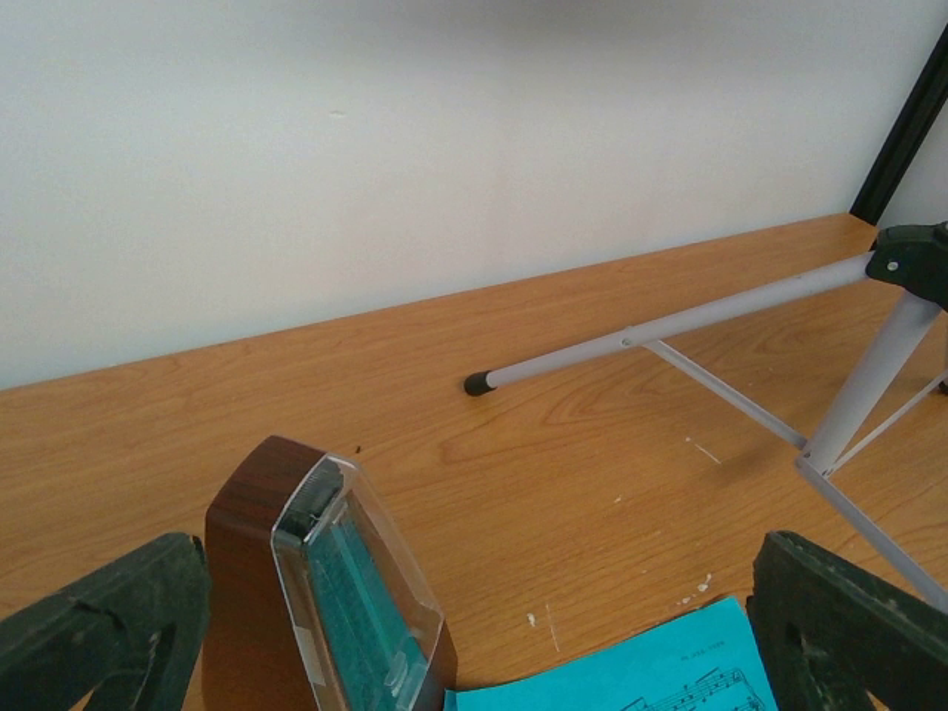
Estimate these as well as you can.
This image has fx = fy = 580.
For the fingers to line up with the pyramid metronome at column 332, row 593, the hand should shift 47 millimetres left.
For the fingers to point right at the pyramid metronome at column 332, row 593, the wrist-cam view says move down.
